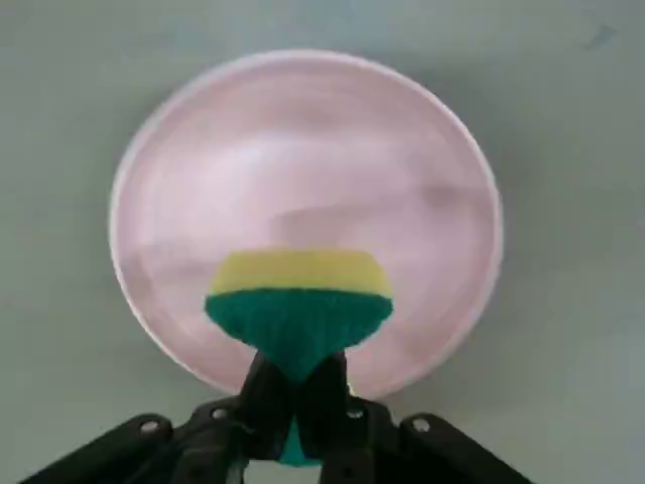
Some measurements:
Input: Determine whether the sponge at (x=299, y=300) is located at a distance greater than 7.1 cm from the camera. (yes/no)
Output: Yes
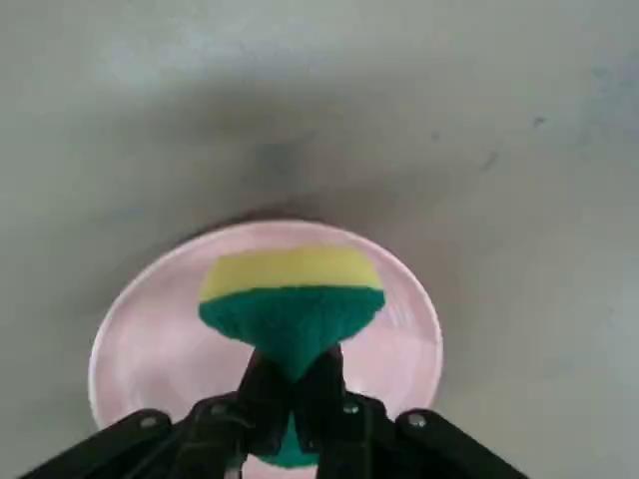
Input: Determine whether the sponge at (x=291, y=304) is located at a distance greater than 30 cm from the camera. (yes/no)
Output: No
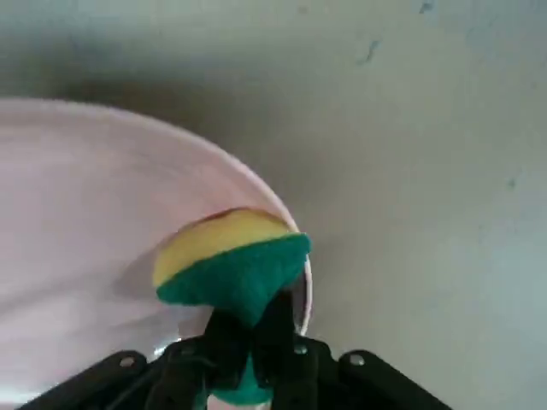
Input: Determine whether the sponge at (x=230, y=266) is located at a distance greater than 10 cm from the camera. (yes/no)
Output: Yes
